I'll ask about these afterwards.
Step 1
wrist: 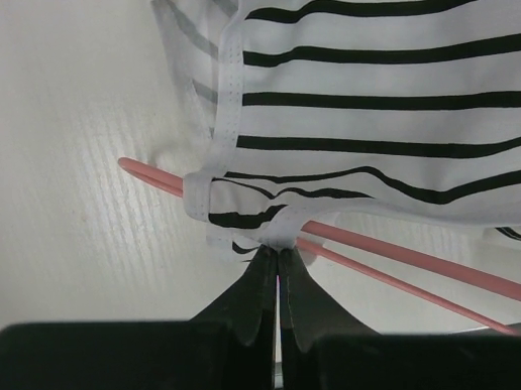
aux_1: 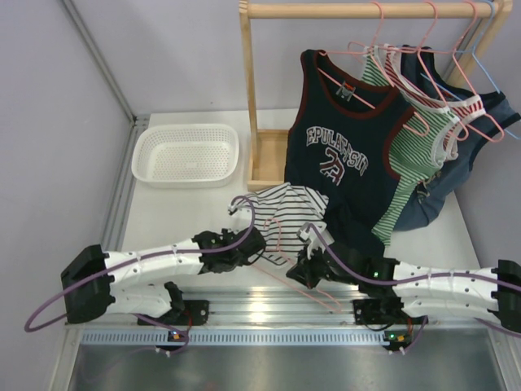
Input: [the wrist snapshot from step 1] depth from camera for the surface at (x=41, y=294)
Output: 218 millimetres
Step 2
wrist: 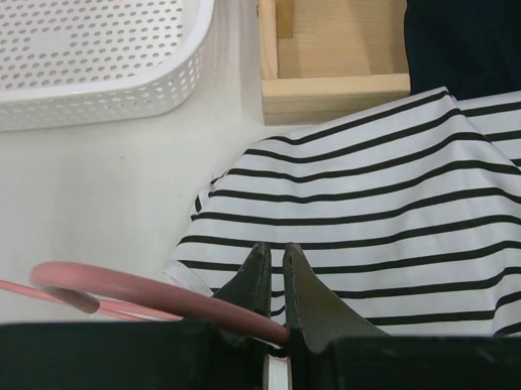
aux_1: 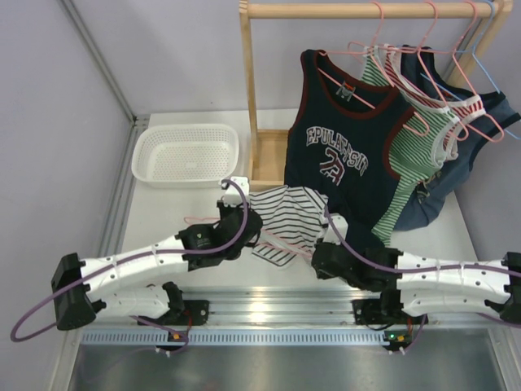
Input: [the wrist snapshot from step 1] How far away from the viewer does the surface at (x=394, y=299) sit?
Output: 206 millimetres
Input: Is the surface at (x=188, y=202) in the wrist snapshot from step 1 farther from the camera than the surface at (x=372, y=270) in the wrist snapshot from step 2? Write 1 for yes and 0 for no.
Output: 0
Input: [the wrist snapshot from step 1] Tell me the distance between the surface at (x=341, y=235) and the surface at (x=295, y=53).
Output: 85 millimetres
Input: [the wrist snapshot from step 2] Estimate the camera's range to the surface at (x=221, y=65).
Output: 392 millimetres
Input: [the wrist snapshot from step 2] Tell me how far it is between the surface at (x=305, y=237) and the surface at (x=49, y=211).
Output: 229 millimetres
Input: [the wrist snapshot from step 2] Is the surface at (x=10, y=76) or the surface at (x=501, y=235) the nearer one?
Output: the surface at (x=501, y=235)
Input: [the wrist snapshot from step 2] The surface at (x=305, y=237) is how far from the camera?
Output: 291 millimetres
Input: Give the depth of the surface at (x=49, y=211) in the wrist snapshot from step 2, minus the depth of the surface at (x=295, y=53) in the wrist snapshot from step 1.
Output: 180 millimetres
